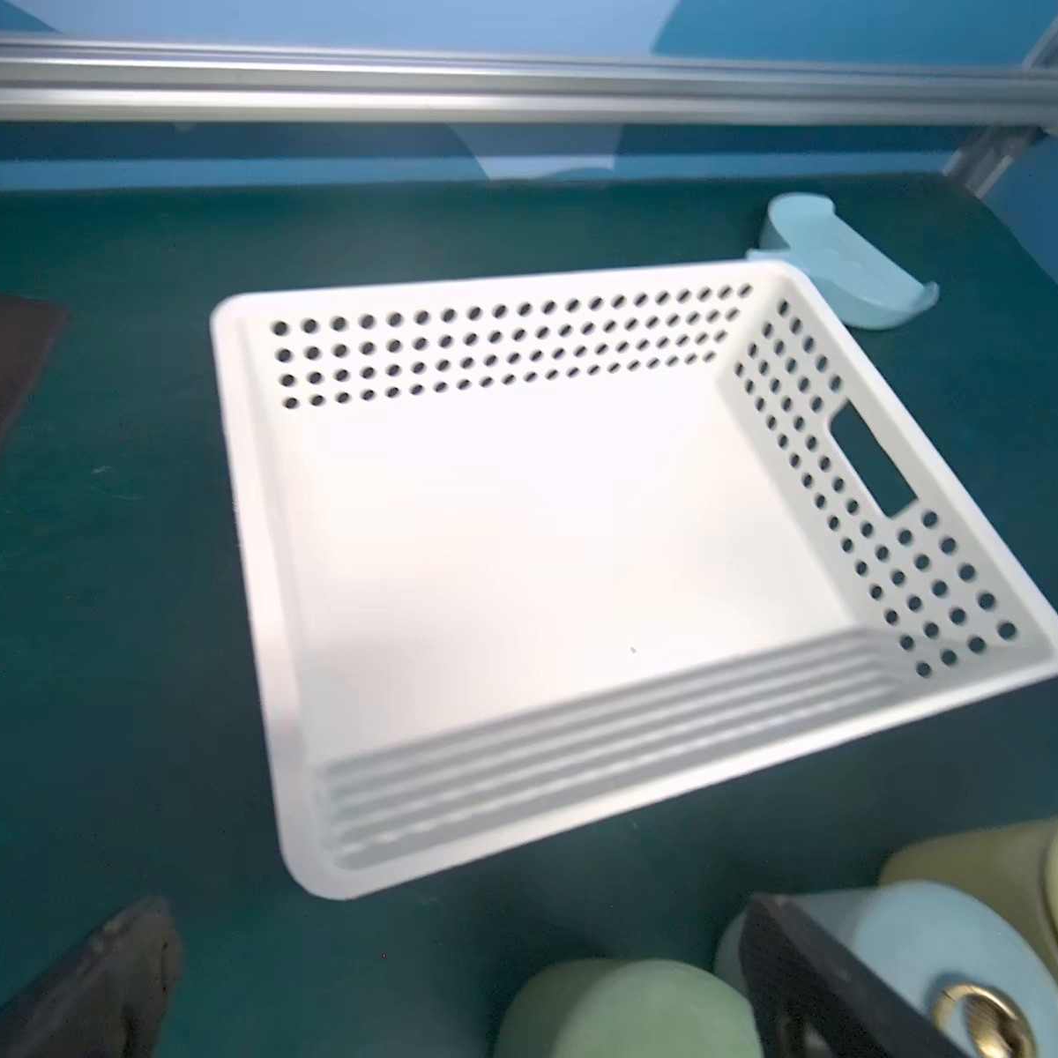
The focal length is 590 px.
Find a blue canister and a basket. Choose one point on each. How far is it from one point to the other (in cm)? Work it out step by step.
Blue canister: at (927, 938), depth ~ 18.3 cm
Basket: at (627, 560), depth ~ 33.4 cm
Gap across the image ~ 12.2 cm
Depth gap = 33.4 - 18.3 = 15.1 cm
Distance = sqrt(gap across the image**2 + depth gap**2) = sqrt(12.2**2 + 15.1**2) = 19.4 cm
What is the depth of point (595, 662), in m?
0.304
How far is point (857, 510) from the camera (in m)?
0.336
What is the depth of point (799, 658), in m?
0.323
